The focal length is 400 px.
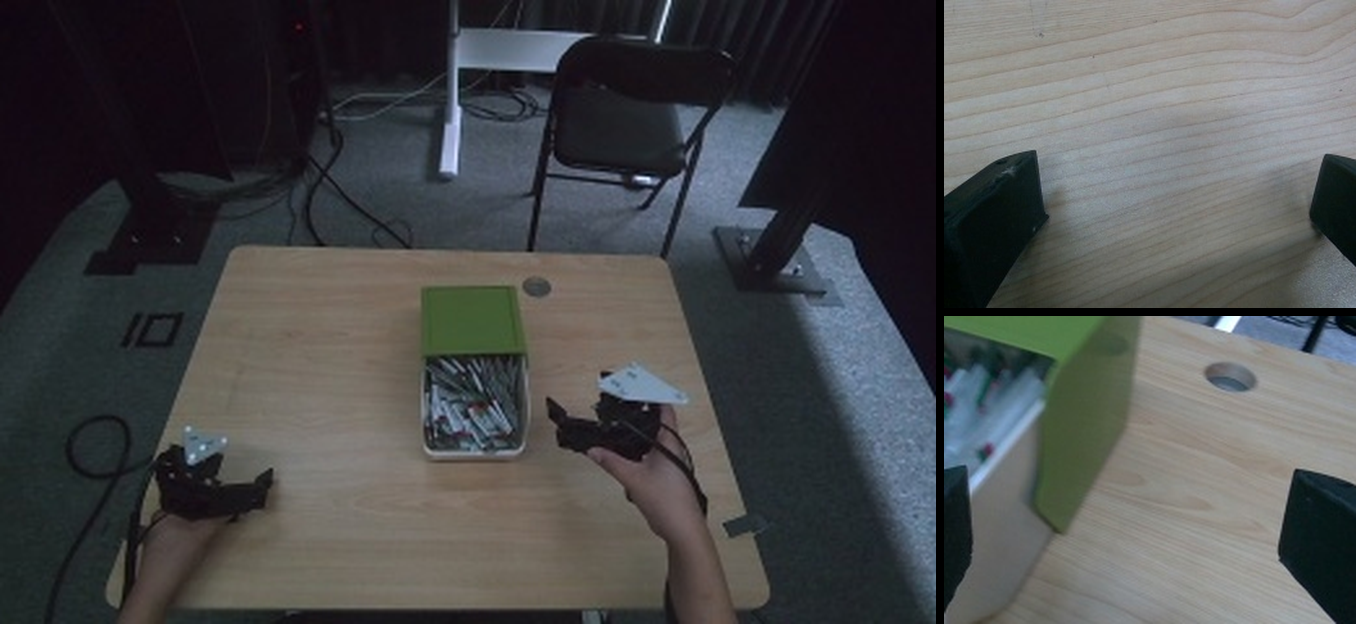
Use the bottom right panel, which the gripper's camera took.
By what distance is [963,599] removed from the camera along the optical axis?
16.0 cm

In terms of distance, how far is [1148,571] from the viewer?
0.24 meters

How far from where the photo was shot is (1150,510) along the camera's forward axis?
0.909 feet

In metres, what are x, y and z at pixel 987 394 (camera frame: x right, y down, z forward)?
(-0.082, -0.038, 0.193)

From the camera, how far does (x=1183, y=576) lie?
0.25 m

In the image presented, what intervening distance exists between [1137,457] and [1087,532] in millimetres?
80

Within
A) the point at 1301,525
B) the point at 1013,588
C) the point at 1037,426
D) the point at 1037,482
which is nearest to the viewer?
the point at 1301,525

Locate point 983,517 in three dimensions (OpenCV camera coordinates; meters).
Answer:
(-0.065, 0.019, 0.149)

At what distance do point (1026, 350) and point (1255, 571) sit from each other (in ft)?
0.61

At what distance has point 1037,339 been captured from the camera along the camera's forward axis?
0.17m

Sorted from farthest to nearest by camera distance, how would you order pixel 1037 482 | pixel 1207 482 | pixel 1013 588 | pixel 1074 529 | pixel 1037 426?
pixel 1207 482, pixel 1074 529, pixel 1013 588, pixel 1037 482, pixel 1037 426

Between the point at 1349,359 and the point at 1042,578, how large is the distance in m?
1.76

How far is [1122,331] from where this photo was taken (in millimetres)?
231

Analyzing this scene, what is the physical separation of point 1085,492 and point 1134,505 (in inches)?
1.41

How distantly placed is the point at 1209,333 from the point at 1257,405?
0.422 feet

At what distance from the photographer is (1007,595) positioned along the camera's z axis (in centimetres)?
20.8

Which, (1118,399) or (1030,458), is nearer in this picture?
(1030,458)

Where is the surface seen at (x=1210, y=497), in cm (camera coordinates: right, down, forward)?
(4.2, 2.0, 29.5)

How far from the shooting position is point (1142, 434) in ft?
1.08

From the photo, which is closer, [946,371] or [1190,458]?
[946,371]

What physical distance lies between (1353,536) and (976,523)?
0.12m

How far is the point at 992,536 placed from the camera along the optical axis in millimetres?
164

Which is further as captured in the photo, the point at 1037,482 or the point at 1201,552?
the point at 1201,552
